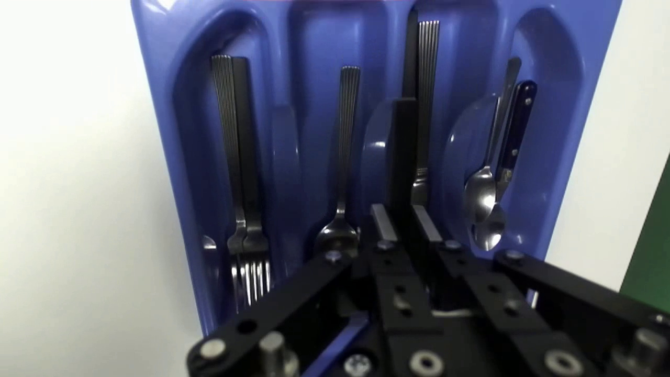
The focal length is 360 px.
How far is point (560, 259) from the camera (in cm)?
36.8
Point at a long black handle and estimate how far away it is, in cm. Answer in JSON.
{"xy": [241, 63], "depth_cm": 24.2}
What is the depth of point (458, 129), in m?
0.280
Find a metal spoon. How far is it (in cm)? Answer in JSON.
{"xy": [489, 229], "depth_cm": 31.3}
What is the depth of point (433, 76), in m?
0.267
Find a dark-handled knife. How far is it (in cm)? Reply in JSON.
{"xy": [526, 88], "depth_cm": 27.6}
